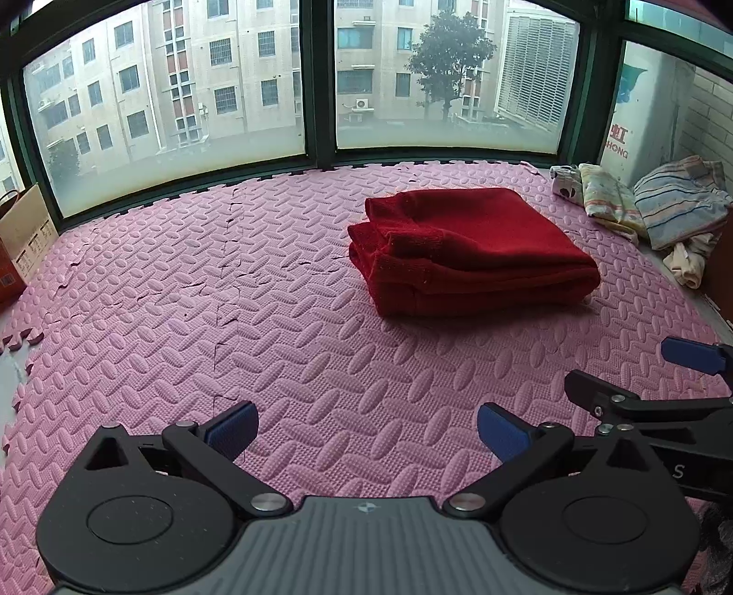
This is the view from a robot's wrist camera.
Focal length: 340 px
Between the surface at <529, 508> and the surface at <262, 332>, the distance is 10.6 in.
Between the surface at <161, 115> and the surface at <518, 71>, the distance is 28.0 in.
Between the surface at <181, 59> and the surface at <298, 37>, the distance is 8.1 in.
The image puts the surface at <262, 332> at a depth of 11.4 in.
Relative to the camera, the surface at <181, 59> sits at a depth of 14.9 in.
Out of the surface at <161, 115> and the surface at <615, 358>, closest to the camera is the surface at <615, 358>.
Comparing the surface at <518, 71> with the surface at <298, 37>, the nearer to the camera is the surface at <298, 37>.
